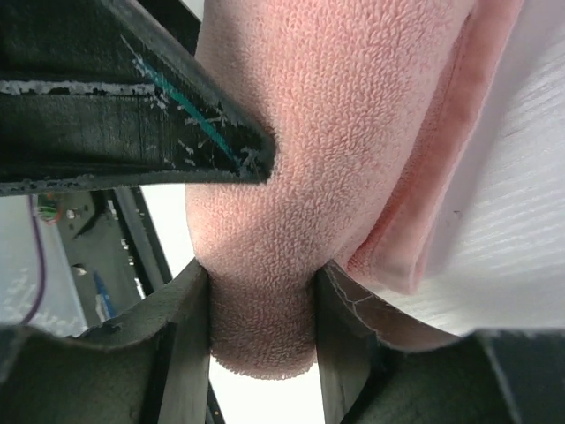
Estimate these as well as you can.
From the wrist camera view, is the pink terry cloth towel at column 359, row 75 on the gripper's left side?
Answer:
No
